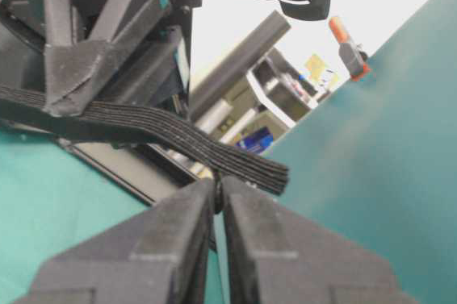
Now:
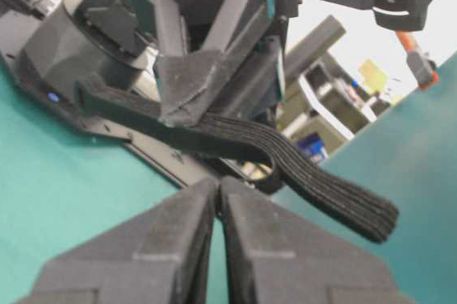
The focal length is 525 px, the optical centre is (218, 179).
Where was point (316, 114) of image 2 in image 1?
[264, 109]
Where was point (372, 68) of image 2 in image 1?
[318, 62]
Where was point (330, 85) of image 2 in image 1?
[277, 80]
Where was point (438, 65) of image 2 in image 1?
[370, 56]
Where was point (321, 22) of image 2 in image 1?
[267, 18]
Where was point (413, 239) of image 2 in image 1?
[347, 224]
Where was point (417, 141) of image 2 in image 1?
[351, 130]
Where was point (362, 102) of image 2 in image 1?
[308, 95]
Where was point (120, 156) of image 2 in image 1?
[52, 152]
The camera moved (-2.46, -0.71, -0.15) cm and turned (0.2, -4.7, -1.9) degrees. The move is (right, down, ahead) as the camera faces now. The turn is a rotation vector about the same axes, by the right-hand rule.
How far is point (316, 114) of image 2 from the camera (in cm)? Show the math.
Same point in image 1: (264, 109)
Lens distortion: small
Corrected for the turn = (264, 109) rotated by (-0.2, 4.7, 1.9) degrees = (310, 112)
Shift in x = 310 - 316 = -6 px, too small to triangulate
Depth ~ 220.7 cm
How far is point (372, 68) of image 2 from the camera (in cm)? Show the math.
Same point in image 1: (318, 62)
Lens distortion: small
Corrected for the turn = (318, 62) rotated by (-0.2, 4.7, 1.9) degrees = (367, 66)
Shift in x = 367 - 372 = -5 px, too small to triangulate
Depth ~ 237.5 cm
